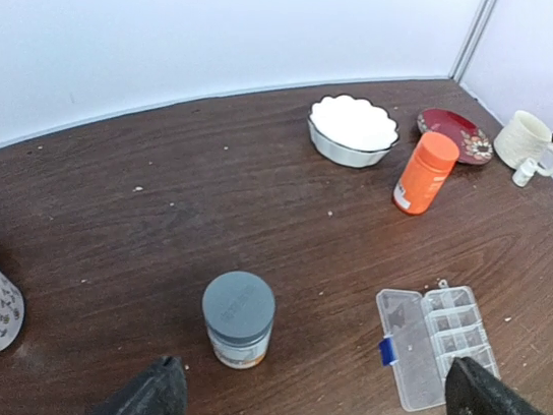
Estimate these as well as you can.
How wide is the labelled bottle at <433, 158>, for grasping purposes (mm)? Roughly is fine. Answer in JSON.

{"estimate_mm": 49}

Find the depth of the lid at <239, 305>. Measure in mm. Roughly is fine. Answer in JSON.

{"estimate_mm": 228}

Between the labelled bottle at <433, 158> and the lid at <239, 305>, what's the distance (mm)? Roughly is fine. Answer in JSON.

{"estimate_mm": 279}

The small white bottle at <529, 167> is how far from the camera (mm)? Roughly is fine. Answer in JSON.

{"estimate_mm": 537}

